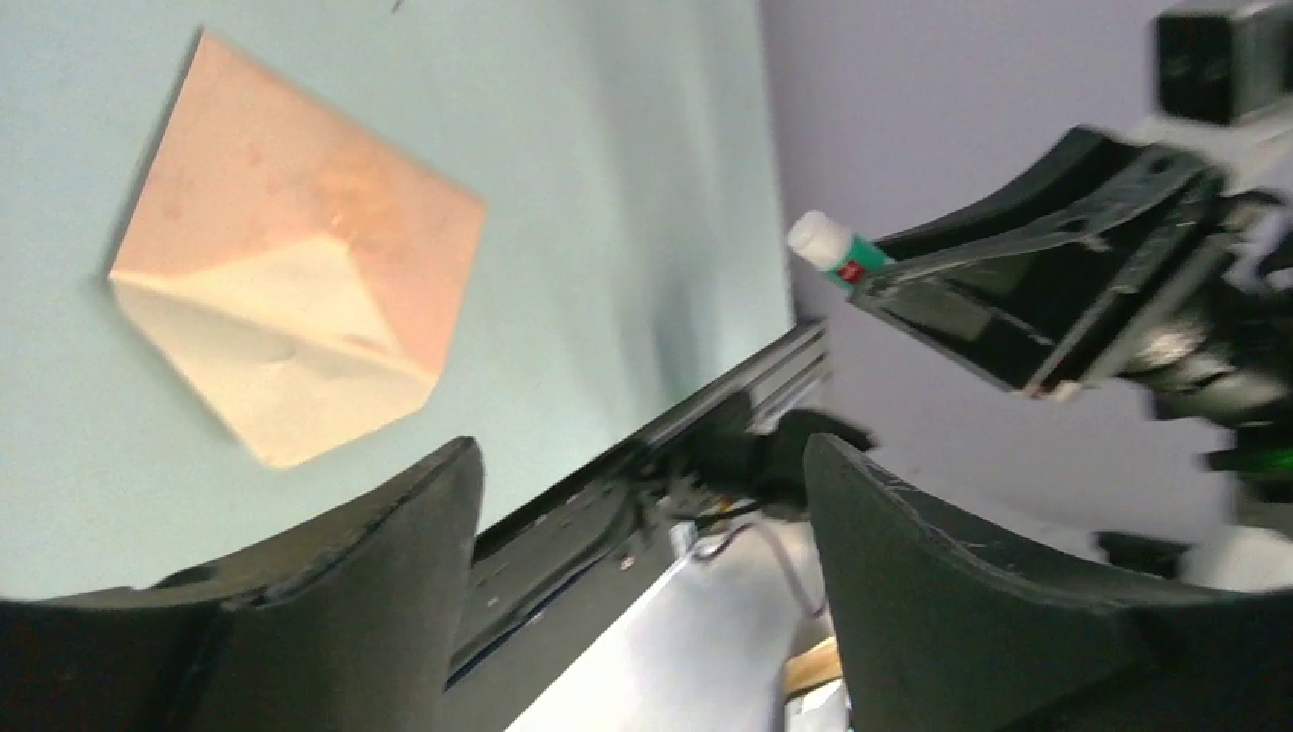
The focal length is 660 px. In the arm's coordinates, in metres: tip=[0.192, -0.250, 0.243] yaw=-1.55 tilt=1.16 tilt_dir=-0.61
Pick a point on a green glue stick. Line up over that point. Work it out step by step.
Green glue stick: at (824, 243)
Spot straight below the gripper: (220, 401)
Error right in the image ≈ 0.117 m
Error up in the image ≈ 0.062 m
Image right, in the arm's axes = (cos(yaw), sin(yaw)) = (cos(-1.55), sin(-1.55)) = (0.021, -1.000)
Image up, in the arm's axes = (-sin(yaw), cos(yaw)) = (1.000, 0.021)
Move = error right × image right + error up × image up = 0.117 × (0.021, -1.000) + 0.062 × (1.000, 0.021) = (0.064, -0.116) m
New position = tip + move = (0.192, -0.250) + (0.064, -0.116) = (0.256, -0.366) m
Length of the move = √(0.064² + (-0.116)²) = 0.132 m
Lined up to begin with (within 0.02 m)? 0.132 ≥ 0.02, so no
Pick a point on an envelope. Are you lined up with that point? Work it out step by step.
Envelope: at (288, 273)
Spot straight below the gripper: (220, 401)
Error right in the image ≈ 0.030 m
Error up in the image ≈ 0.059 m
Image right, in the arm's axes = (cos(yaw), sin(yaw)) = (cos(-1.55), sin(-1.55)) = (0.021, -1.000)
Image up, in the arm's axes = (-sin(yaw), cos(yaw)) = (1.000, 0.021)
Move = error right × image right + error up × image up = 0.030 × (0.021, -1.000) + 0.059 × (1.000, 0.021) = (0.060, -0.029) m
New position = tip + move = (0.192, -0.250) + (0.060, -0.029) = (0.252, -0.279) m
Length of the move = √(0.060² + (-0.029)²) = 0.067 m
Lined up (within 0.02 m)? 0.067 ≥ 0.02, so no
